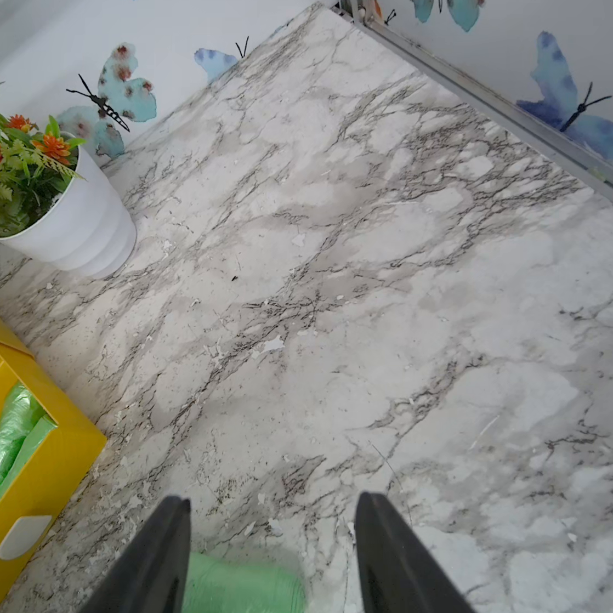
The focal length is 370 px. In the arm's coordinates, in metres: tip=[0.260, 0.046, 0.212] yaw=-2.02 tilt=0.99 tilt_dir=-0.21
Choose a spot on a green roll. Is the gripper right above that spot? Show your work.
Green roll: at (246, 601)
Spot straight below the gripper: (360, 518)
Offset right in the image ~ -0.076 m
Offset up in the image ~ -0.047 m
Image right, in the arm's axes = (cos(yaw), sin(yaw)) = (cos(-2.02), sin(-2.02)) = (-0.434, -0.901)
Image up, in the arm's axes = (-sin(yaw), cos(yaw)) = (0.901, -0.434)
Move = offset right * image right + offset up * image up = -0.076 * (-0.434, -0.901) + (-0.047) * (0.901, -0.434) = (-0.009, 0.089) m
Goal = tip + move = (0.260, 0.046) + (-0.009, 0.089) = (0.251, 0.135) m
Length of the move = sqrt((-0.009)**2 + 0.089**2) = 0.089 m
Lined up (within 0.02 m)? 0.089 >= 0.02, so no
